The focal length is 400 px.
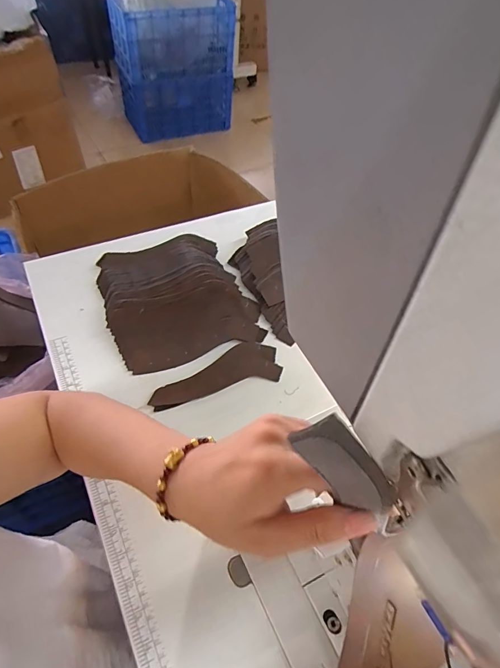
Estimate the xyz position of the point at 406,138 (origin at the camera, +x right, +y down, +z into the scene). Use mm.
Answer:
(190, -238, 516)

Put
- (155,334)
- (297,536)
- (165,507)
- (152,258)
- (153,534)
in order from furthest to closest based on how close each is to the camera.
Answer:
(152,258)
(155,334)
(153,534)
(165,507)
(297,536)

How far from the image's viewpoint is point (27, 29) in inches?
61.51

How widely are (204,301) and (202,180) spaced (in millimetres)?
677

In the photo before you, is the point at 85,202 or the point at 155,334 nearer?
the point at 155,334

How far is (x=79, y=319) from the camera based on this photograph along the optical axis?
51.8 centimetres

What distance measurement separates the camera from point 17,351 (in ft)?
2.007

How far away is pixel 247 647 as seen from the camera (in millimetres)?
326

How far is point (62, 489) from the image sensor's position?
714mm

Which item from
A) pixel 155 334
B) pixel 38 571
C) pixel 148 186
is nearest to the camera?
pixel 38 571

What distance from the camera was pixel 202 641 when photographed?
325 millimetres

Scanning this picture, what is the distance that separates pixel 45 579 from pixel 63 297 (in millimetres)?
348

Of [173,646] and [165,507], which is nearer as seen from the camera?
[165,507]

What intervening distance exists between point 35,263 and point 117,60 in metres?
2.218

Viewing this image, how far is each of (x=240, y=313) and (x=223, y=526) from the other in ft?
1.195

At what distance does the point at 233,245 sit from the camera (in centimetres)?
63.1

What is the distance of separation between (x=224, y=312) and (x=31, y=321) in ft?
1.175

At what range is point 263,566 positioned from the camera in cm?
36.0

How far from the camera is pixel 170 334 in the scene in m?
0.504

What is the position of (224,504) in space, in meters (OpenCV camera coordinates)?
(-0.013, 0.084, 0.191)

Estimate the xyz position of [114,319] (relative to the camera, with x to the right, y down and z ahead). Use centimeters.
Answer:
(-17.1, -1.7, 49.5)

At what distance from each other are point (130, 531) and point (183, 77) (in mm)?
2399

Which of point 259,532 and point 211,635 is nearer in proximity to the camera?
point 259,532
